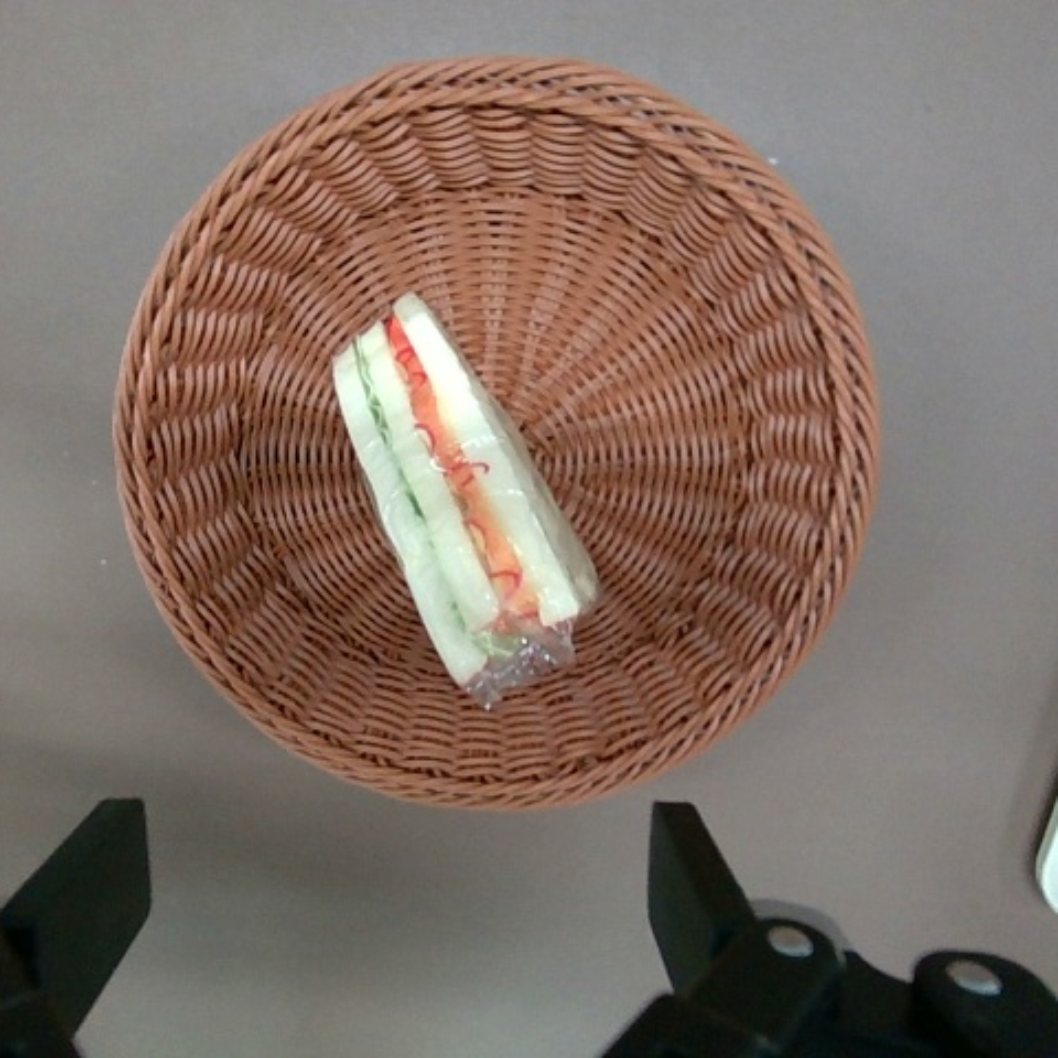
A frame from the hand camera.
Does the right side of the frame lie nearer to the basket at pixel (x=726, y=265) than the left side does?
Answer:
Yes
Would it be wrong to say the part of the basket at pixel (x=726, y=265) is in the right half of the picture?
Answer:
No
